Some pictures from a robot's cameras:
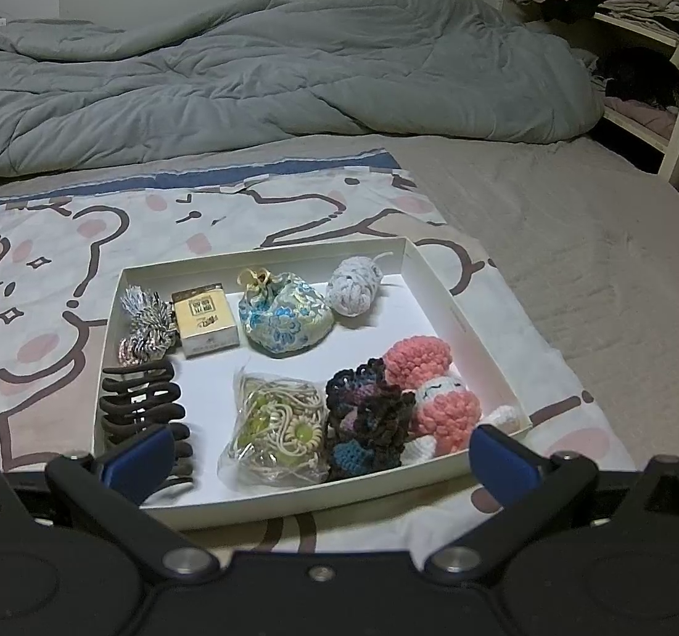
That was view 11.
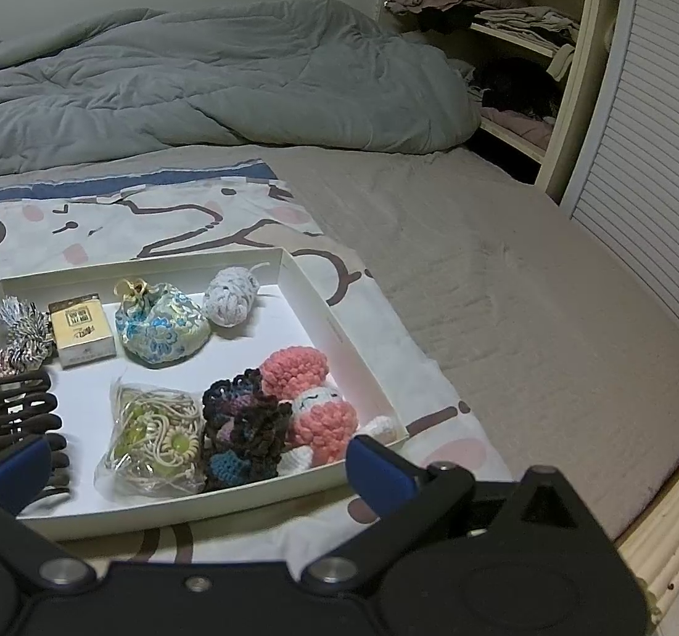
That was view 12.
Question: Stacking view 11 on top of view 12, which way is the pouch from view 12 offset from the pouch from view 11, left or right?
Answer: left

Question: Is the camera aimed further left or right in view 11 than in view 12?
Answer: left

